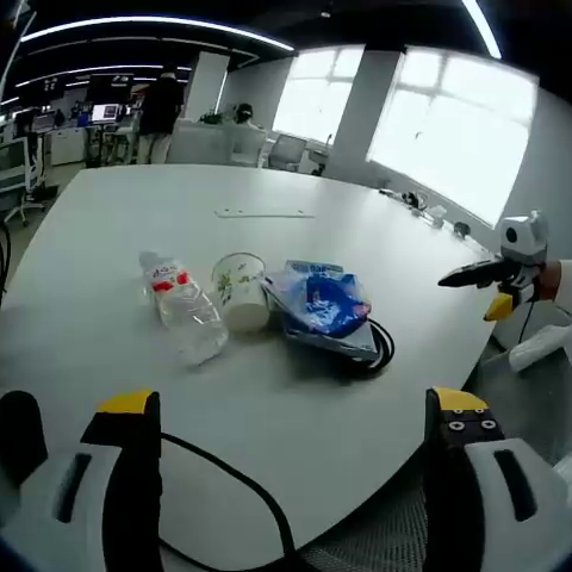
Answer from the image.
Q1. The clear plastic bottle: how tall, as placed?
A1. It's 5.5 cm tall.

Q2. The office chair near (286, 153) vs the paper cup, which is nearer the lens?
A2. The closer one is the paper cup.

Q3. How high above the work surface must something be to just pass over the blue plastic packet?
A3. It reaches 7.9 cm.

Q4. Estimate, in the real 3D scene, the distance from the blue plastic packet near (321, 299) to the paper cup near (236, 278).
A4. Roughly 10.4 cm.

